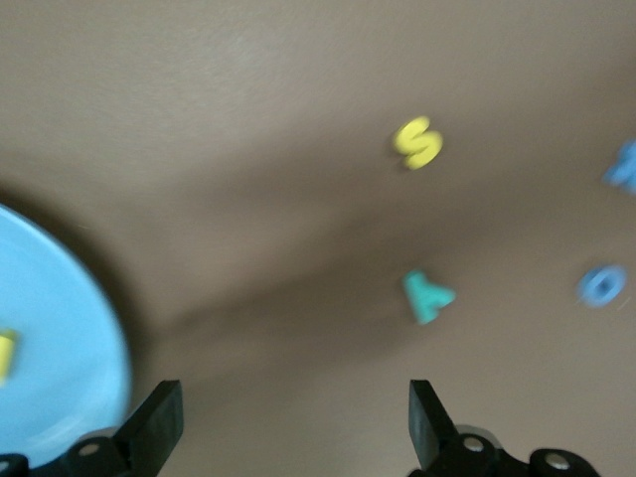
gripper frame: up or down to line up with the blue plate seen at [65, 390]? Down
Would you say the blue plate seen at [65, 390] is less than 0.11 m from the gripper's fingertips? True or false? False
